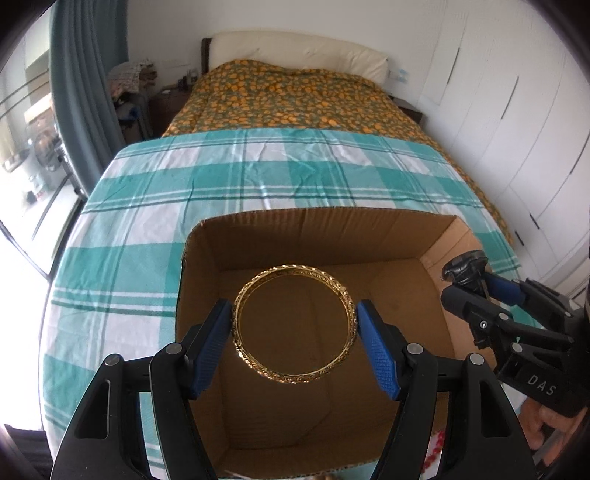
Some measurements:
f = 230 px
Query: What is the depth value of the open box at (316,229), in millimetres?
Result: 208 mm
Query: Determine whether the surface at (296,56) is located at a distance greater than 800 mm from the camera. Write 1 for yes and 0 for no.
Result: 1
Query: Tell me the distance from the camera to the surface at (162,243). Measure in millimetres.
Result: 265 mm
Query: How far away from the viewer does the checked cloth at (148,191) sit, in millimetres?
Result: 320 mm
